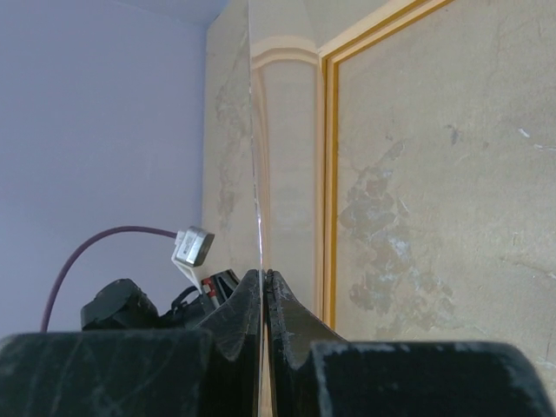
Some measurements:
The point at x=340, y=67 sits 17 in from the camera.
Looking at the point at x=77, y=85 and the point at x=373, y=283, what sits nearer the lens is the point at x=373, y=283.
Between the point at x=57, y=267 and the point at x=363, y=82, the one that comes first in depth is the point at x=363, y=82.
